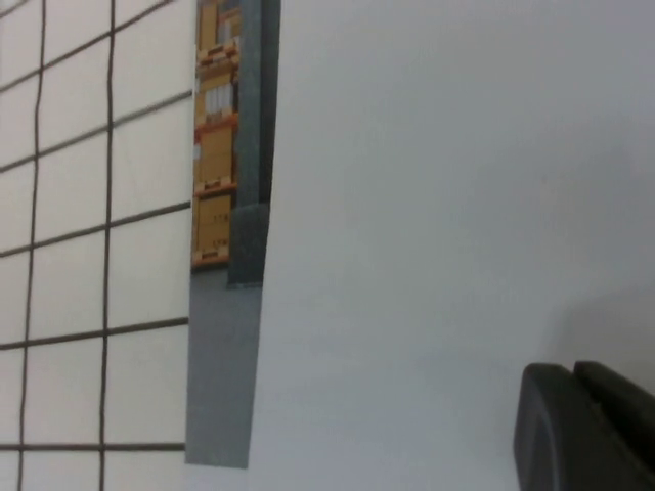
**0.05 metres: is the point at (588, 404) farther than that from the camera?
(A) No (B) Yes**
(B) Yes

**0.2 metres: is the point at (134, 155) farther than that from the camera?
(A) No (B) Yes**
(B) Yes

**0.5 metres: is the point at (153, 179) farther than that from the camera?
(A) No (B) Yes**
(A) No

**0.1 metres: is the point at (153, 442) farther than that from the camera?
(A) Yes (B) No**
(A) Yes

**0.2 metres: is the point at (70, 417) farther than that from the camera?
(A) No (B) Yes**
(B) Yes

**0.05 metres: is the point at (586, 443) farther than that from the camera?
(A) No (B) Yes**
(B) Yes

